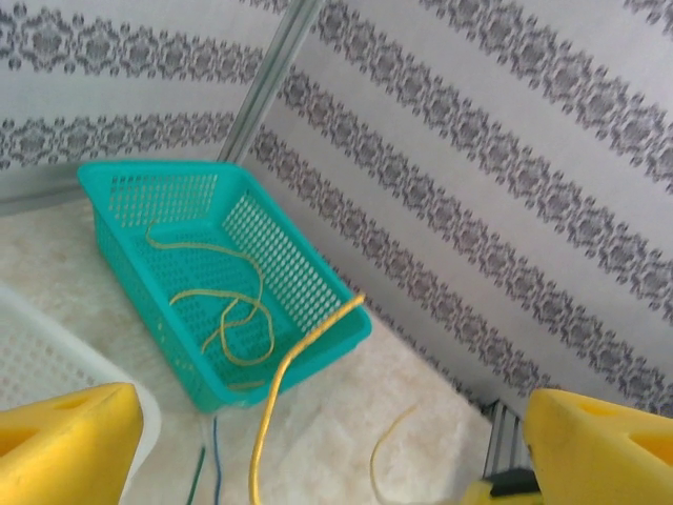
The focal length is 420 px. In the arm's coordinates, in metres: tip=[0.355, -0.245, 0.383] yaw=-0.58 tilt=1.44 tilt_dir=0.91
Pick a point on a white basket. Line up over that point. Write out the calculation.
White basket: at (47, 363)
Spot straight below the gripper: below the picture
Offset right in the picture ≈ -0.108 m
Offset up in the picture ≈ 0.167 m
Picture right, in the arm's axes = (cos(yaw), sin(yaw)) = (cos(-0.58), sin(-0.58)) = (0.836, -0.548)
Picture up, in the arm's axes = (-sin(yaw), cos(yaw)) = (0.548, 0.836)
Move = offset right × picture right + offset up × picture up = -0.108 × (0.836, -0.548) + 0.167 × (0.548, 0.836) = (0.001, 0.199) m
Target = tip + move = (0.355, -0.245) + (0.001, 0.199) = (0.356, -0.046) m
Length of the move = √(0.001² + 0.199²) = 0.199 m
Lined up already (within 0.02 m)? 0.199 ≥ 0.02, so no
